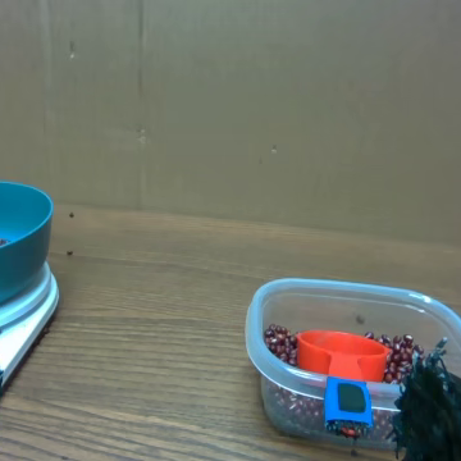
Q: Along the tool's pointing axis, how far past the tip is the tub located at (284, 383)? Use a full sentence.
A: Along where the gripper points, the separation between its tips and the tub located at (284, 383) is 0.118 m.
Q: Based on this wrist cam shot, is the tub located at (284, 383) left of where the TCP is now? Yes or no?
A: no
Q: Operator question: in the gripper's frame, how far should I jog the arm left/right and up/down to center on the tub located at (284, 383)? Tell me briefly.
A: The gripper should go 0.048 m right and 0.119 m down.
